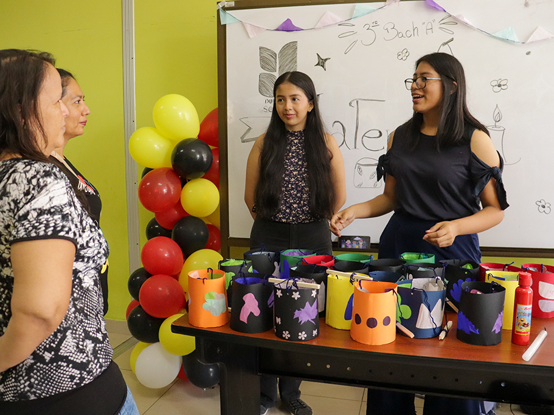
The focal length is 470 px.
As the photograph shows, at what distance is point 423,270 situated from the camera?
1349mm

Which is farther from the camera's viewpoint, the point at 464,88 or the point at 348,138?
the point at 348,138

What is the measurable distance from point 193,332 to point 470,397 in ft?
2.53

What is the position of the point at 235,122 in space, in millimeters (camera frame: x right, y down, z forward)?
(-247, -500, 2727)

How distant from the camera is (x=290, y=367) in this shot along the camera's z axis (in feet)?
4.60

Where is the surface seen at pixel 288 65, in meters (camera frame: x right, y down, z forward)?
(0.07, -0.81, 2.65)

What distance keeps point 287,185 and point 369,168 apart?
2.05 ft

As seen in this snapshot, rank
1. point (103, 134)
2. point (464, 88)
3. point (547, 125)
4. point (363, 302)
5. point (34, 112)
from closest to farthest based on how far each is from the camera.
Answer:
point (34, 112), point (363, 302), point (464, 88), point (547, 125), point (103, 134)

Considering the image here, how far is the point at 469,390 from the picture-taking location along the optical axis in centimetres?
127

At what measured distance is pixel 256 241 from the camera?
230 centimetres

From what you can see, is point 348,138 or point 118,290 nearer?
point 348,138

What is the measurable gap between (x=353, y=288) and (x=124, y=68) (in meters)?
2.53

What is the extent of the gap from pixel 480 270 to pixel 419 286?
233mm

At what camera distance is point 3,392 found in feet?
3.04

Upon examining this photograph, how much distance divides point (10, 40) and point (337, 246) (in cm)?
283

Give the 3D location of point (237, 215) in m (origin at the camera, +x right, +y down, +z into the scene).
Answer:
(-0.24, 0.05, 2.78)

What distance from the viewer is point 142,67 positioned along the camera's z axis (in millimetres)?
3112

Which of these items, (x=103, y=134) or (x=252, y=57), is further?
(x=103, y=134)

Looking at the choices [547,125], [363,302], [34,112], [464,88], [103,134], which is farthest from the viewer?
[103,134]

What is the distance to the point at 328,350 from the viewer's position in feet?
3.87

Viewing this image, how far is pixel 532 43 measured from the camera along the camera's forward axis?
240 centimetres

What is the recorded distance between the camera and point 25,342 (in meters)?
0.86

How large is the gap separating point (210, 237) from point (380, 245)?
1.14 m
